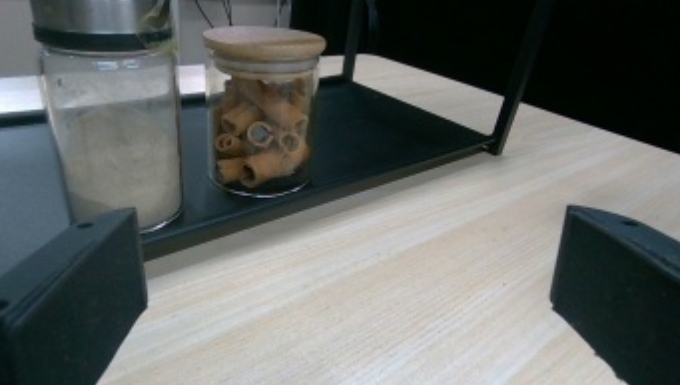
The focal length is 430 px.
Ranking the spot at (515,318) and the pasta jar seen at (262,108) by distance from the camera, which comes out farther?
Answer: The pasta jar seen at (262,108).
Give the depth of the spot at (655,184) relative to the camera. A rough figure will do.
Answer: 464 mm.
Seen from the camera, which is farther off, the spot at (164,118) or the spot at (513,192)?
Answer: The spot at (513,192).
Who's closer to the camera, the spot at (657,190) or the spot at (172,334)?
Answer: The spot at (172,334).
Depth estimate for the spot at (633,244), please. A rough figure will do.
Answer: 78 mm.
